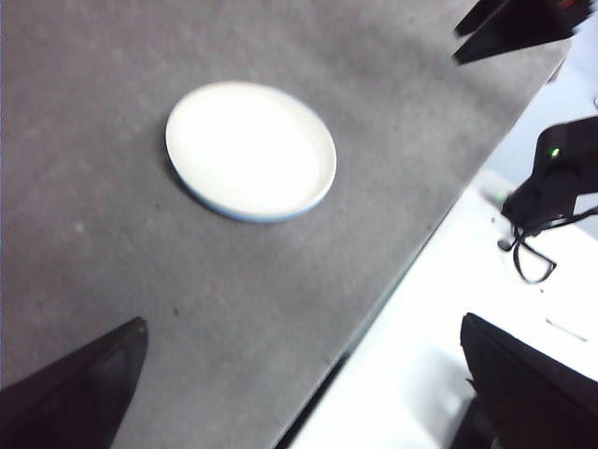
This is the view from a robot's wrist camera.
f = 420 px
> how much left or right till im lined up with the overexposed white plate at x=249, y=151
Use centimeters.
Left: 7.1 cm
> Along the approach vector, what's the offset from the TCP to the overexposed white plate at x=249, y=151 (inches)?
Approximately 16.6 in
